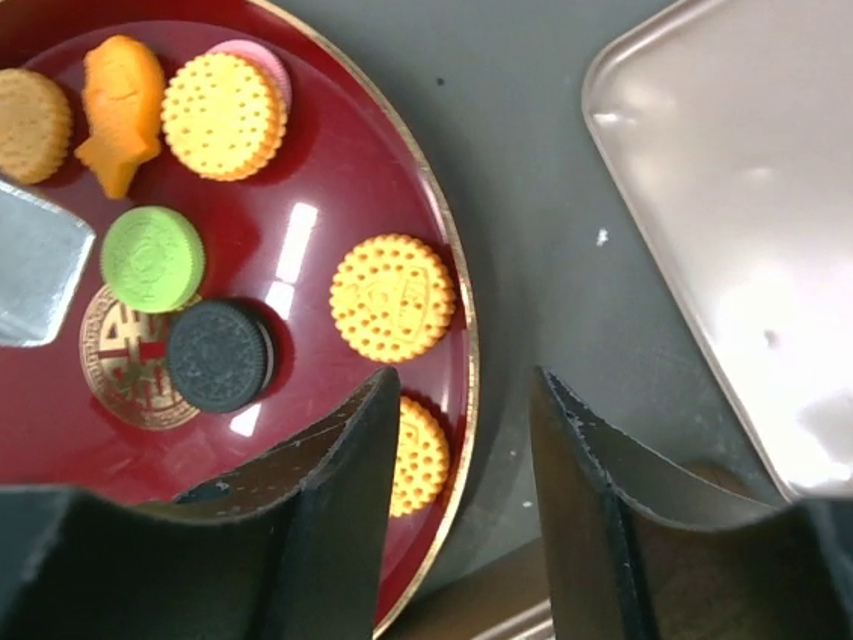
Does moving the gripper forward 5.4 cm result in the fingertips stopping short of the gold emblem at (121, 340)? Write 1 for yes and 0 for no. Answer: 1
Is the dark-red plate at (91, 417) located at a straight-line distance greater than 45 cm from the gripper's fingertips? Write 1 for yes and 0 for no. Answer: 0
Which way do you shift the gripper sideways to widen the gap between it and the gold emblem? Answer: right
